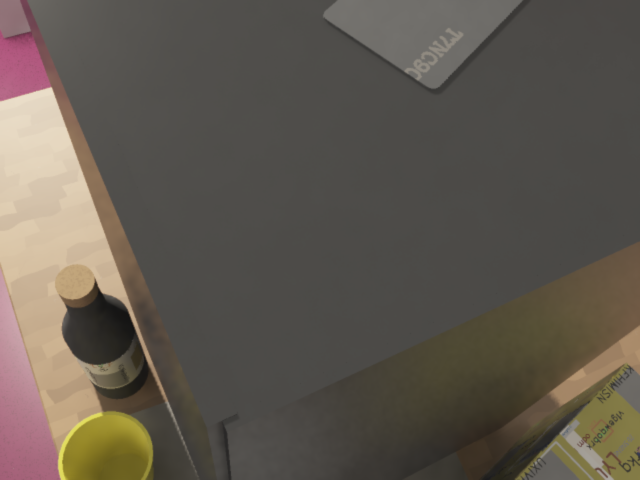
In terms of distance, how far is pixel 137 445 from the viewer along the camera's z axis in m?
0.690

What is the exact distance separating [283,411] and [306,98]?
0.111 m

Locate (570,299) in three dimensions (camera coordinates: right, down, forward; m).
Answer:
(0.097, 0.023, 0.278)

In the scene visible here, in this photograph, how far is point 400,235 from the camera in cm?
23.6

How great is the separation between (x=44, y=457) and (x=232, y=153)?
4.965 feet

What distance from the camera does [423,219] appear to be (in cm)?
23.9

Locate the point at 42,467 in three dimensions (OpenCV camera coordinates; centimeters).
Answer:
(-59.5, 48.8, 154.7)

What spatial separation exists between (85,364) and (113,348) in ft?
0.141

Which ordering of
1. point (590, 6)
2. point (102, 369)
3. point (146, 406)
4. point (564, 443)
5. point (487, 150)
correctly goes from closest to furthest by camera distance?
point (487, 150), point (590, 6), point (564, 443), point (102, 369), point (146, 406)

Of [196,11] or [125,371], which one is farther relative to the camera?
[125,371]

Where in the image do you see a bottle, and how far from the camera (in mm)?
(101,334), 614 mm

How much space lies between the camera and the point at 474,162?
0.252 meters

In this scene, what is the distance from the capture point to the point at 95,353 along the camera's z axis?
62.7 centimetres

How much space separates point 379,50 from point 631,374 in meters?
0.426

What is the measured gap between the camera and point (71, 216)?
845 mm

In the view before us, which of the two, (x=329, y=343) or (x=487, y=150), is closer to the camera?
(x=329, y=343)

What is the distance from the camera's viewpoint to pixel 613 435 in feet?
1.826

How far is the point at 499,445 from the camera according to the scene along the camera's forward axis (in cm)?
76.6
